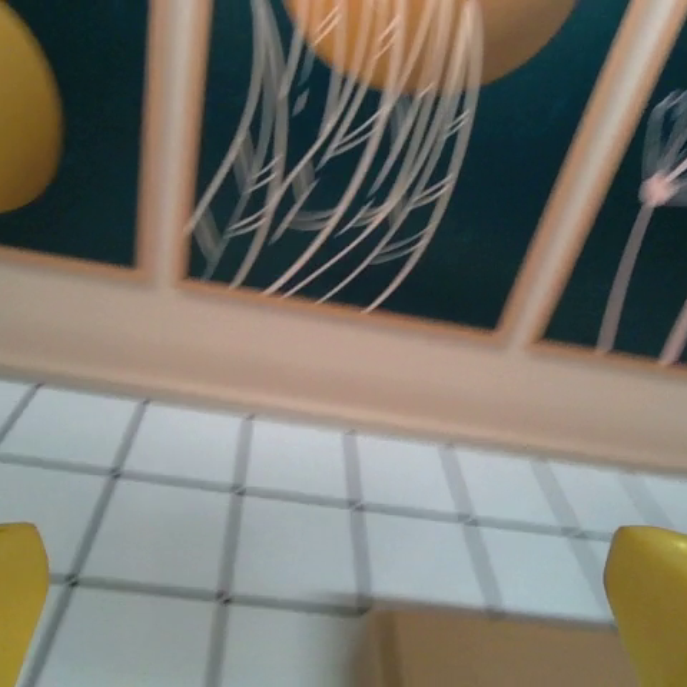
jaw tips to the brown box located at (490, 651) forward along the tool axis (meters): 0.165
claw alignment to the brown box (meters; count right and up as positive): 0.107, -0.259
